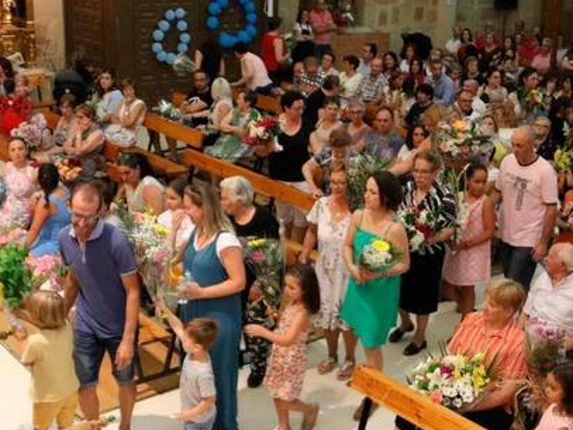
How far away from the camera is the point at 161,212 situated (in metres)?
7.35

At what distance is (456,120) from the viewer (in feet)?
29.2

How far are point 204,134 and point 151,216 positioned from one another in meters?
3.59

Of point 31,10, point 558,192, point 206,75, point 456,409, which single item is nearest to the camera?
point 456,409

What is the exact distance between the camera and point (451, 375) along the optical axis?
17.1ft

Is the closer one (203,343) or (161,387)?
(203,343)

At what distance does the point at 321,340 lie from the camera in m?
7.88

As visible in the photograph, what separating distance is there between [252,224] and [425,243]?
1.38 meters

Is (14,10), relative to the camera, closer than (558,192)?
No

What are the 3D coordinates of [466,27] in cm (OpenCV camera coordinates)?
(403, -419, 2099)

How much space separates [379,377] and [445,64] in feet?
30.8

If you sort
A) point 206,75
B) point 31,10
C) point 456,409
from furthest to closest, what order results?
point 31,10 → point 206,75 → point 456,409

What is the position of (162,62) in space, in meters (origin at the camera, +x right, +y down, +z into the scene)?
(-1.98, -2.43, 15.00)

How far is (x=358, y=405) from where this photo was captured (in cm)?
679

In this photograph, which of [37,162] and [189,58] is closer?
[37,162]

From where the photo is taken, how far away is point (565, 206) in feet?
25.4

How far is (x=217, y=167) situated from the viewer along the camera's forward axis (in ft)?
31.4

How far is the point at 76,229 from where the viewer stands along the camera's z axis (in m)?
5.55

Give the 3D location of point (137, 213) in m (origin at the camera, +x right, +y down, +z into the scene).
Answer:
(-1.11, -0.01, 7.00)

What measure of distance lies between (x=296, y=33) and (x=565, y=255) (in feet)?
37.1

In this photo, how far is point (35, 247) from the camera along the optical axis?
744 cm

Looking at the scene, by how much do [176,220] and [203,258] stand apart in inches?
41.1

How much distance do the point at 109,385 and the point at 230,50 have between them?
387 inches
